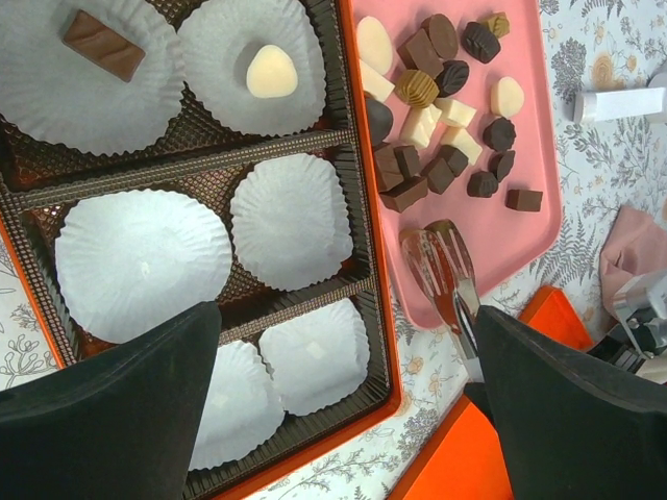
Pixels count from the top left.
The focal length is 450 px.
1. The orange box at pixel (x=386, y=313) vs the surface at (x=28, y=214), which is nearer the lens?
the surface at (x=28, y=214)
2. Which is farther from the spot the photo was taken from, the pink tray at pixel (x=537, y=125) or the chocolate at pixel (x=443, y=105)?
the pink tray
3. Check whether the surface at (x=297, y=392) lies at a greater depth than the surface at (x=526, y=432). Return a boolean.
true
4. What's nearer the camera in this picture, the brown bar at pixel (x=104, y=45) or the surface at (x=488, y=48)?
the brown bar at pixel (x=104, y=45)
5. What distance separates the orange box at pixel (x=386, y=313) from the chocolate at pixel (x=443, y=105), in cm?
17.3 cm
